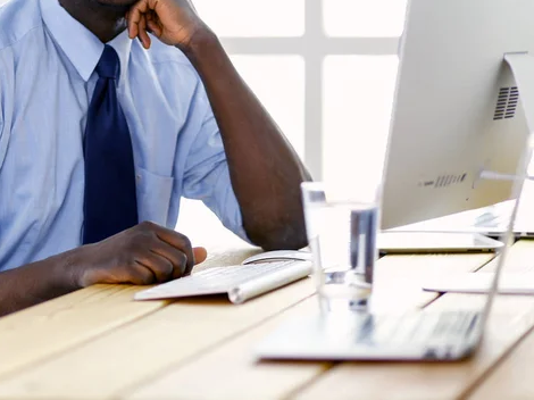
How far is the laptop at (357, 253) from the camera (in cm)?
252.3
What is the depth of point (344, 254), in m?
2.66
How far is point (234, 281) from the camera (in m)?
2.91
